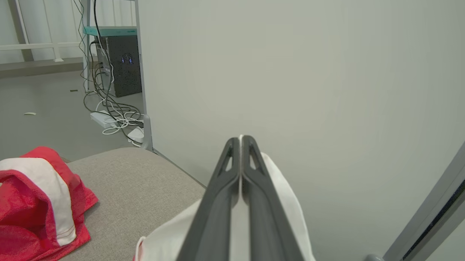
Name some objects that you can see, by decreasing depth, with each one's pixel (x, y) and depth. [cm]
1. black computer tower: [121, 52]; 156.7 cm
2. teal box: [128, 31]; 151.9 cm
3. white power strip: [100, 117]; 132.4 cm

